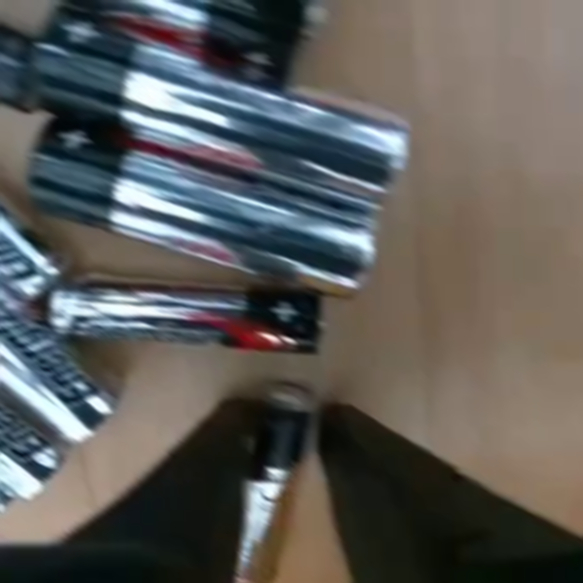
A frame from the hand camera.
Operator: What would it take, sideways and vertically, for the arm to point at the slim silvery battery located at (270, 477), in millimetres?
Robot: Left 6 mm and down 4 mm.
